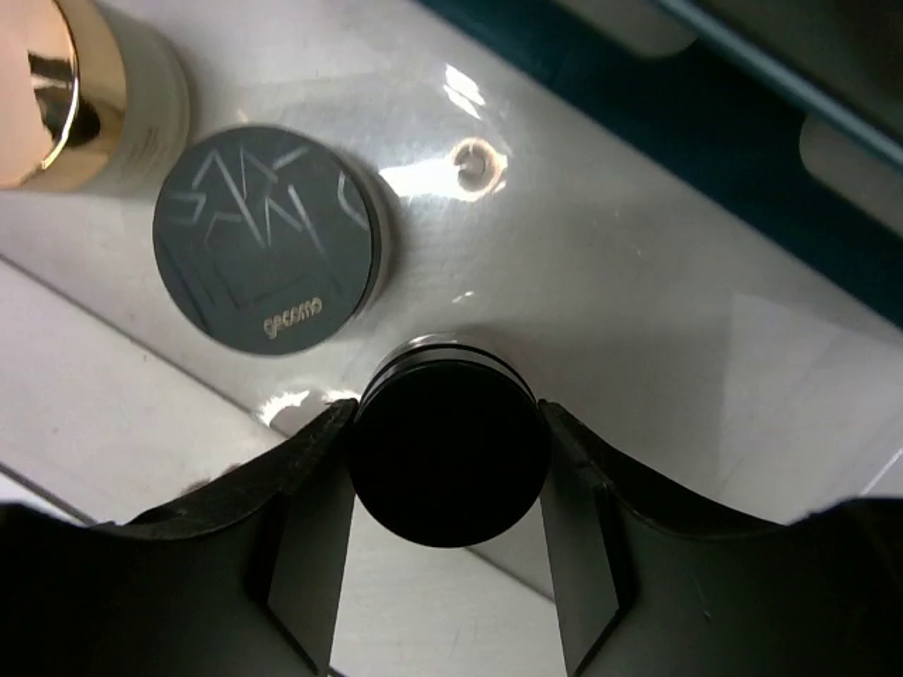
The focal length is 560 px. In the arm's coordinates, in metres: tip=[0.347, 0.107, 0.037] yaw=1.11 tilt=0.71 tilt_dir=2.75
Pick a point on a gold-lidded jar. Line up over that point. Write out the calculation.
Gold-lidded jar: pixel (92, 85)
Going straight down, the gripper lands at: (446, 413)
Offset right in the image: about -0.082 m
Offset up in the image: about 0.083 m
Image right, in the arm's axes = (cos(yaw), sin(yaw)) = (cos(1.11), sin(1.11)) = (0.445, 0.896)
Image up, in the arm's axes = (-sin(yaw), cos(yaw)) = (-0.896, 0.445)
Move = offset right * image right + offset up * image up = -0.082 * (0.445, 0.896) + 0.083 * (-0.896, 0.445) = (-0.111, -0.037) m
Target = tip + move = (0.347, 0.107) + (-0.111, -0.037) = (0.236, 0.070) m
Distance to move = sqrt((-0.111)^2 + (-0.037)^2) = 0.117 m
Lined up before the move (within 0.02 m)? 0.117 >= 0.02, so no
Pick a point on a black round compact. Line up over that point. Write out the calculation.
Black round compact: pixel (268, 222)
Going straight down, the gripper lands at: (446, 413)
Offset right in the image: about -0.047 m
Offset up in the image: about 0.052 m
Image right, in the arm's axes = (cos(yaw), sin(yaw)) = (cos(1.11), sin(1.11)) = (0.445, 0.896)
Image up, in the arm's axes = (-sin(yaw), cos(yaw)) = (-0.896, 0.445)
Move = offset right * image right + offset up * image up = -0.047 * (0.445, 0.896) + 0.052 * (-0.896, 0.445) = (-0.068, -0.019) m
Target = tip + move = (0.347, 0.107) + (-0.068, -0.019) = (0.279, 0.088) m
Distance to move = sqrt((-0.068)^2 + (-0.019)^2) = 0.071 m
Lined up before the move (within 0.02 m)? 0.071 >= 0.02, so no
